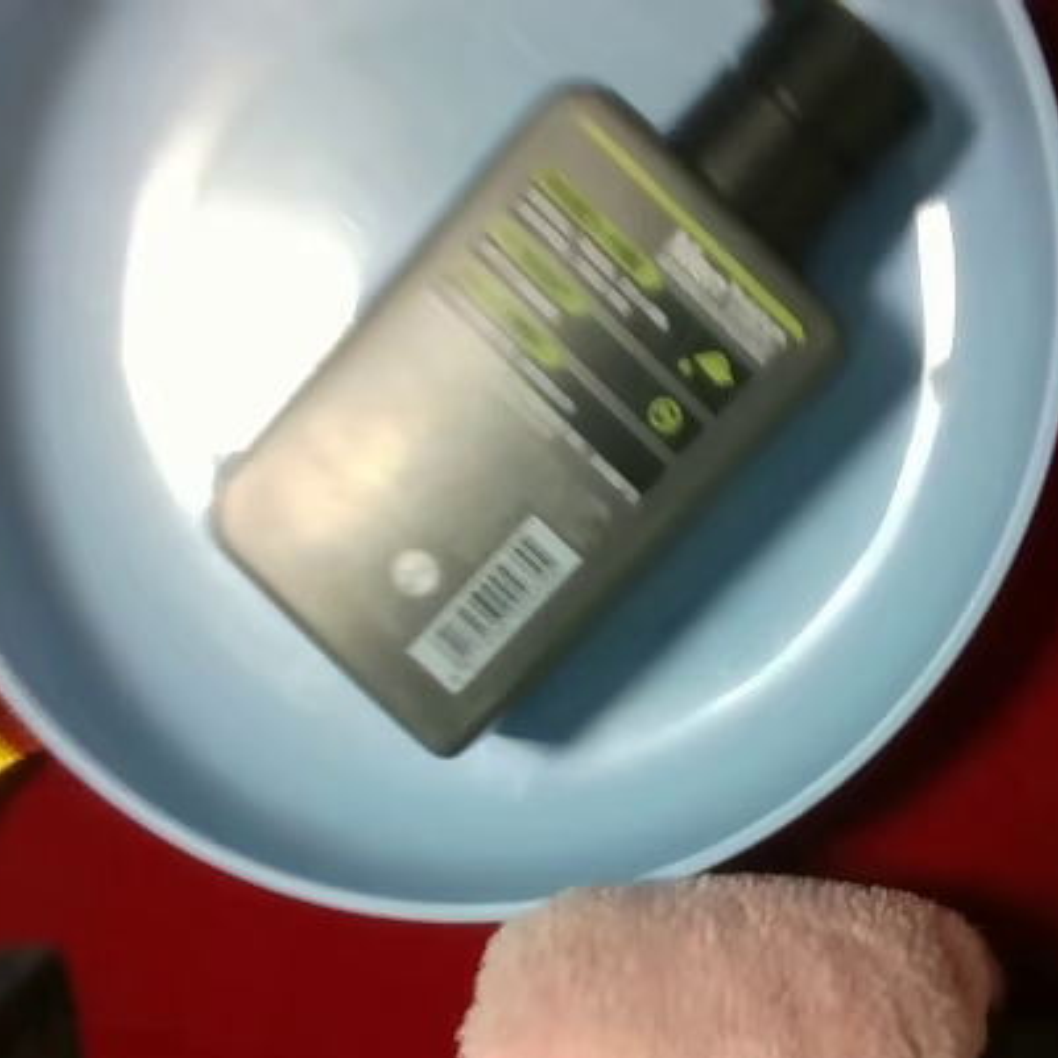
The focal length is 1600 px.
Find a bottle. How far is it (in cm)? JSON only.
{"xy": [542, 397], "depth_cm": 25.7}
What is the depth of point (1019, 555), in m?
0.291
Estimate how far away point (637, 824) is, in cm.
29.4
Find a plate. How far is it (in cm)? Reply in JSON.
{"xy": [898, 608], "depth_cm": 28.4}
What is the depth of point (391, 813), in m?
0.304
